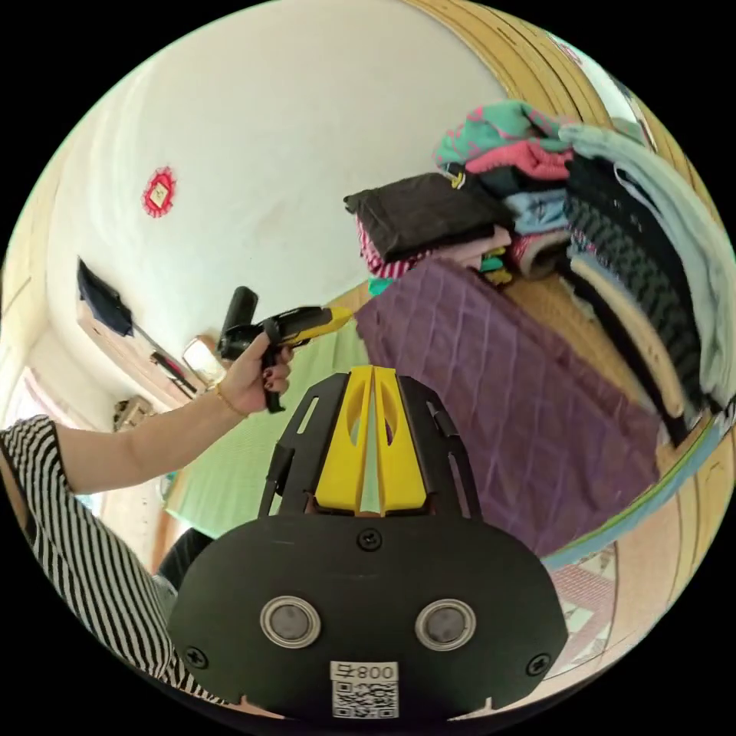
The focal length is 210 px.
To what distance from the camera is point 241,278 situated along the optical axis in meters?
0.708

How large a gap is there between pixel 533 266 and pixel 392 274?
0.276m

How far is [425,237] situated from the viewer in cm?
27.0

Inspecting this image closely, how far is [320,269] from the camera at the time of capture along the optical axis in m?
0.709

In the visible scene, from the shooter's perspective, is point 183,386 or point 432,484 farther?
point 183,386

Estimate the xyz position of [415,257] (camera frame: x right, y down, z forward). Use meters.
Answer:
(0.068, -0.181, 0.290)

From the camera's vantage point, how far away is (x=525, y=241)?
0.907 ft

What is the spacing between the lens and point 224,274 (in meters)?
0.682

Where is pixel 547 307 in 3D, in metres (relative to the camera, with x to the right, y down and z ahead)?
(0.296, -0.116, 0.274)

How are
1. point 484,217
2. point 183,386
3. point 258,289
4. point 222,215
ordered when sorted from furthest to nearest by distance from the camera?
point 183,386
point 258,289
point 222,215
point 484,217

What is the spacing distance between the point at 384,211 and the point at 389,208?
1.1 cm

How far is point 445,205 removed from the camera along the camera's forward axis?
28.1 centimetres

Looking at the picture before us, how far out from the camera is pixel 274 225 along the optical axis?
56.3cm

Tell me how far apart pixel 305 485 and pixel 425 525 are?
0.038m

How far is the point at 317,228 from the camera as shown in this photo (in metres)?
0.586

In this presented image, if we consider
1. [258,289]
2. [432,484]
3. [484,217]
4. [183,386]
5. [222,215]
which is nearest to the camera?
[432,484]

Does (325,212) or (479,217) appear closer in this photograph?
(479,217)

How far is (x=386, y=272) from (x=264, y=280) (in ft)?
2.081

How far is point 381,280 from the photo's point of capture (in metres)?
0.351

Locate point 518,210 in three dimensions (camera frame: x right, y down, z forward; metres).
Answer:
(0.272, -0.305, 0.263)

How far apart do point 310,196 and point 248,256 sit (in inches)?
12.44

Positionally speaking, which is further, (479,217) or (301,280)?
(301,280)

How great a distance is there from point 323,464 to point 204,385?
154.3 centimetres
